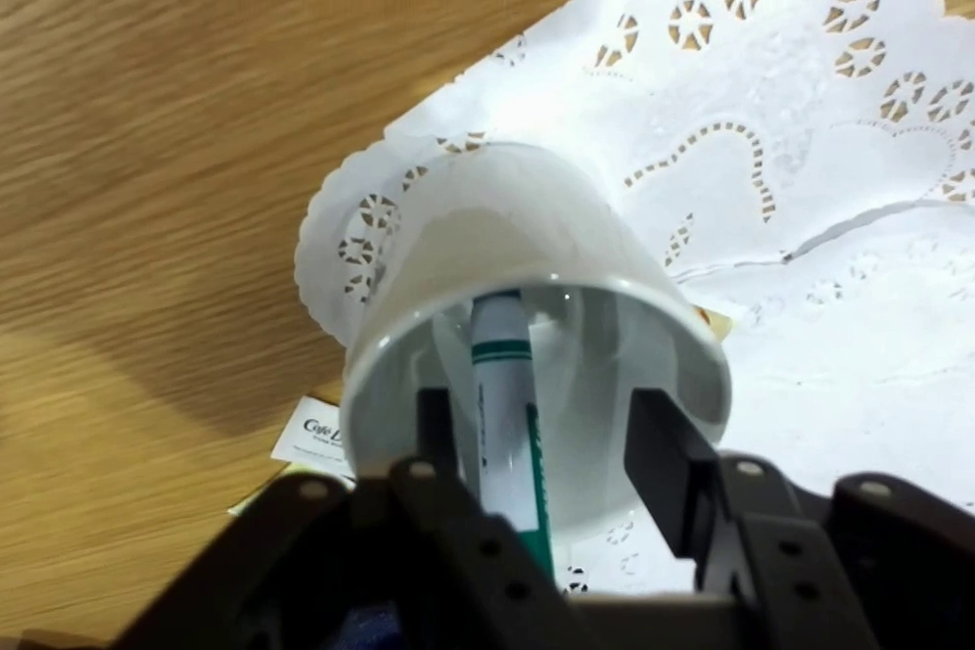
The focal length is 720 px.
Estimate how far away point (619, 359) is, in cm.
21.9
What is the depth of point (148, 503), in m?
0.332
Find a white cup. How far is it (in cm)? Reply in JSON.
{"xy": [511, 234], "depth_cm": 16.6}
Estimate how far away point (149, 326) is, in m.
0.267
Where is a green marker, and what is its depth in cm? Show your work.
Location: (508, 431)
Opposite edges: (477, 440), (539, 434)
Span in pixels = √((539 − 477)² + (440 − 434)²) = 62 px
Actual span ≈ 1.7 cm
Distance = focal length × actual span ÷ span in pixels = 720 × 1.7 ÷ 62 = 19.7 cm
